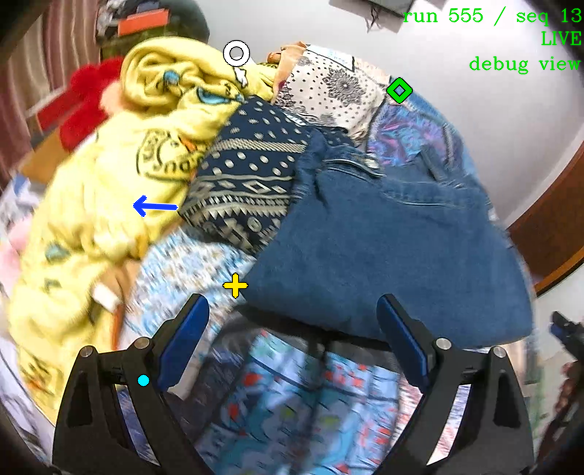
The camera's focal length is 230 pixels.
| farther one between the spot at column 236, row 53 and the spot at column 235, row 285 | The spot at column 236, row 53 |
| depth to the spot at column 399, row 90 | 501 mm |
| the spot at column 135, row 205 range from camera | 178 mm |
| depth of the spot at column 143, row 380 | 47 mm |
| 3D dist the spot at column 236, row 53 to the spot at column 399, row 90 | 1091 mm |
